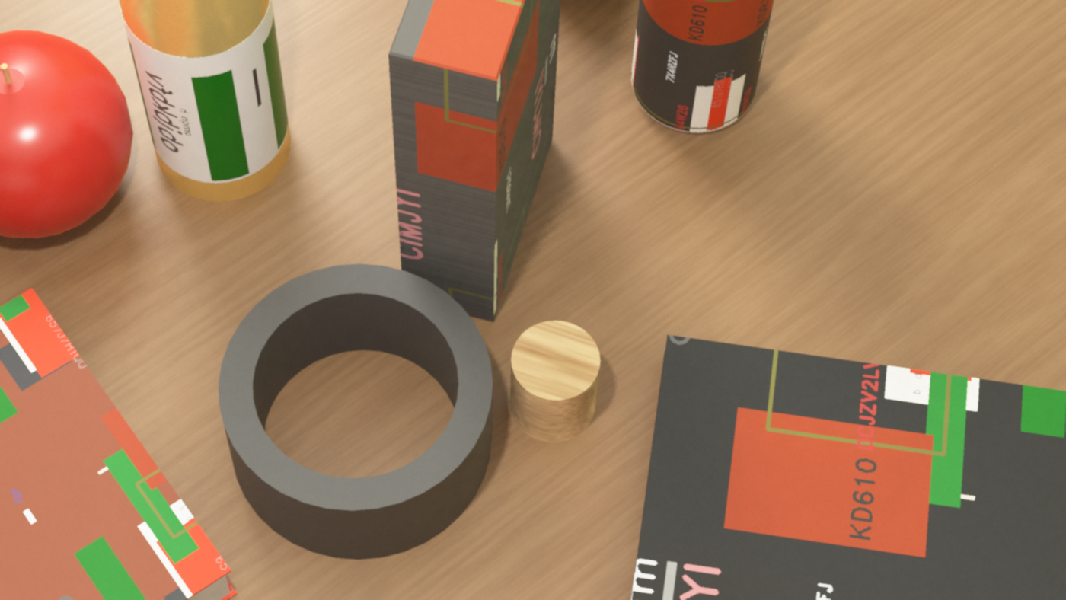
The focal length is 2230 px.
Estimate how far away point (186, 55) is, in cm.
82.2
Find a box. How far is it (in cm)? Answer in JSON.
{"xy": [470, 137], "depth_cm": 77.4}
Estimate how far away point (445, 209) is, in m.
0.822
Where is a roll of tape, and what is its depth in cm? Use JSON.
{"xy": [340, 326], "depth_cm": 86.4}
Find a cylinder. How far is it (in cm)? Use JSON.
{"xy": [553, 381], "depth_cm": 83.8}
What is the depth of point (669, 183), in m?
0.924
